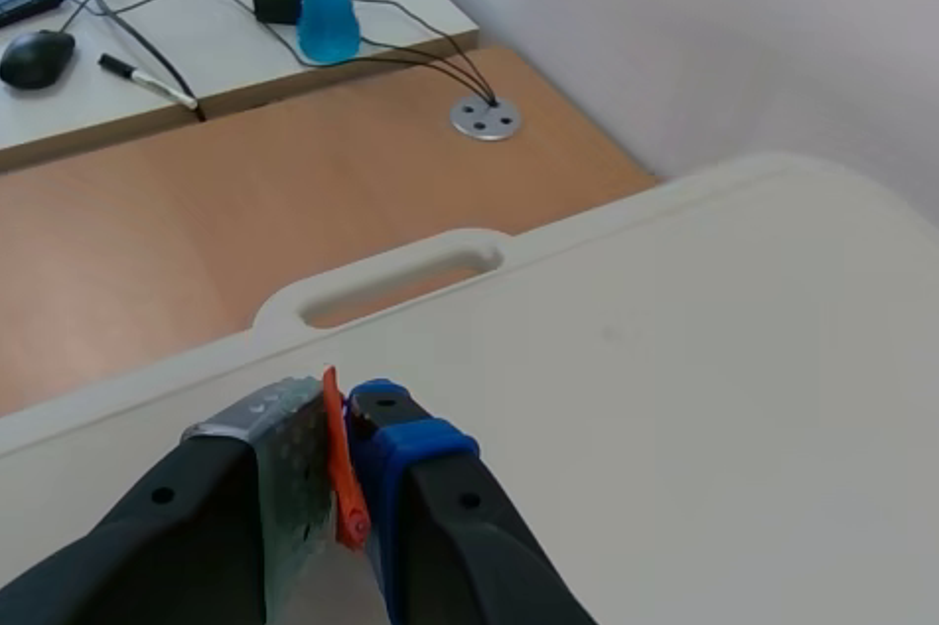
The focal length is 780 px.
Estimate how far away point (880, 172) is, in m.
0.557
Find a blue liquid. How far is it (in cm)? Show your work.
Pixel: (330, 22)
Opposite edges: (302, 15), (354, 15)
Span in the image = 354 - 302 = 52 px
Actual span ~ 5.5 cm
Depth = focal length * actual span / span in the image = 780 * 5.5 / 52 = 82.5 cm
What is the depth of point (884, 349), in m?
0.346
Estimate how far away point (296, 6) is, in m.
0.861
